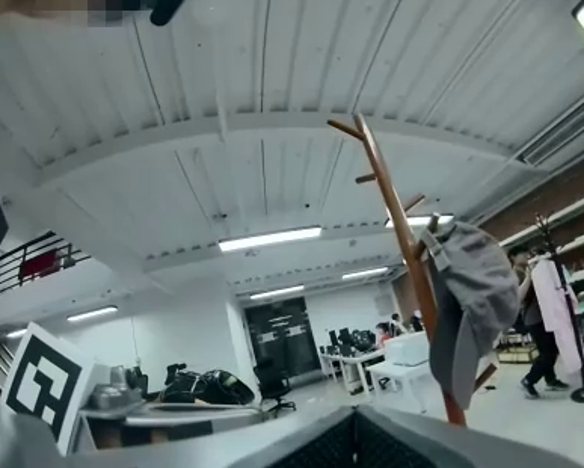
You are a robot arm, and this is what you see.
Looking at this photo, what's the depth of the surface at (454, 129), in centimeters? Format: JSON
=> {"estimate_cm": 196.6}
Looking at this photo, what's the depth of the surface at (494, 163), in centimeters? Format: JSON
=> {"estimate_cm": 239.5}
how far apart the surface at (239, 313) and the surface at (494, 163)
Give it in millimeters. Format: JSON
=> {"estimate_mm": 5510}
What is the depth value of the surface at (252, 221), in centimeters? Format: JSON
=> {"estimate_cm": 313.7}
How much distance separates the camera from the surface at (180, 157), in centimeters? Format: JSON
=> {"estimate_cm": 200.7}
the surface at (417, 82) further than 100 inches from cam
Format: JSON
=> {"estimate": false}
